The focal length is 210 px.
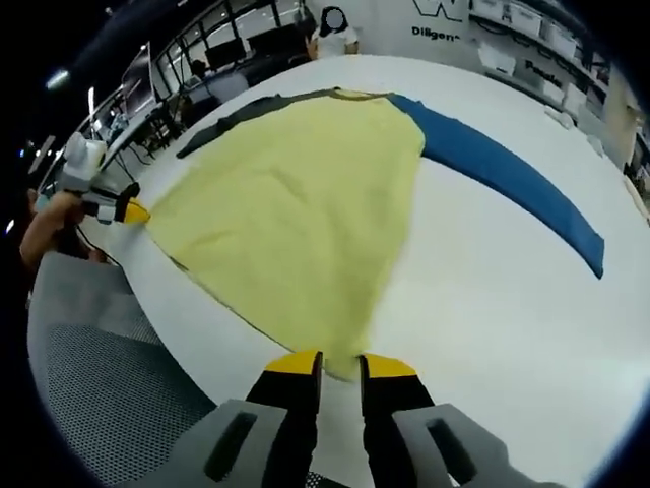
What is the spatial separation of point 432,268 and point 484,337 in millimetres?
65

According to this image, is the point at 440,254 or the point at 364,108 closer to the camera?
the point at 440,254

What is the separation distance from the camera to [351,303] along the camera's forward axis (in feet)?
0.456

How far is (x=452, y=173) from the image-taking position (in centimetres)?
19.5

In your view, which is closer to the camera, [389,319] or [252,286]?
[389,319]

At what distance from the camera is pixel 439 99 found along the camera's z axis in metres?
0.309

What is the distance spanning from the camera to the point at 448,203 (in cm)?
17.5

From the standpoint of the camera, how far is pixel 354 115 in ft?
0.890

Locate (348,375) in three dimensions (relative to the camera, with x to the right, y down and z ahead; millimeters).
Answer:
(7, 74, 117)

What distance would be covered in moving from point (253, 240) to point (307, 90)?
0.420 metres

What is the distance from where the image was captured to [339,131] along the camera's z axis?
0.817ft

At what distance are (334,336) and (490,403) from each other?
0.123 metres

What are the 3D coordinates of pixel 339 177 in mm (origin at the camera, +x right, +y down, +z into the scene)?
(3, -77, 202)

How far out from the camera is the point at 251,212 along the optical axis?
19.6cm

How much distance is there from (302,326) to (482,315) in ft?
0.421

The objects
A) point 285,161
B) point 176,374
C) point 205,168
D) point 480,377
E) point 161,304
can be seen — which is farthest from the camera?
point 205,168

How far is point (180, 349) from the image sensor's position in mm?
136

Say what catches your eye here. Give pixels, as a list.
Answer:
- grey mesh chair [103, 397]
